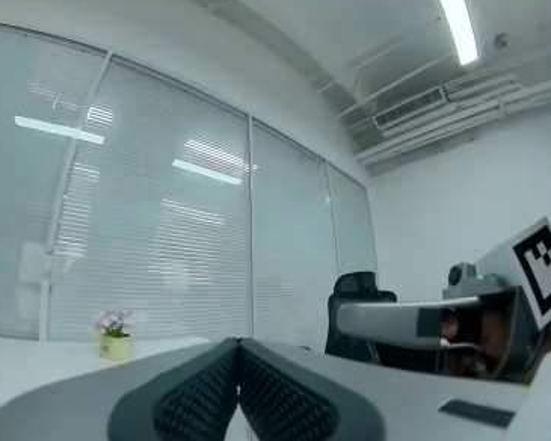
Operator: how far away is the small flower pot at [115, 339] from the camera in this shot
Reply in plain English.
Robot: About 0.572 m.
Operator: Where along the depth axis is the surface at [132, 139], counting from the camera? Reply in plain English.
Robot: Close to 1.000 m.
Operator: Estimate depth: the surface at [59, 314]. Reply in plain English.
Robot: The camera is 0.611 m from the surface at [59, 314].
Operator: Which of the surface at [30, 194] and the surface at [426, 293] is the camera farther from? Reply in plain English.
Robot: The surface at [426, 293] is deeper.
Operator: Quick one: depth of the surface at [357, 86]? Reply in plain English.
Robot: 2.594 m, roughly.
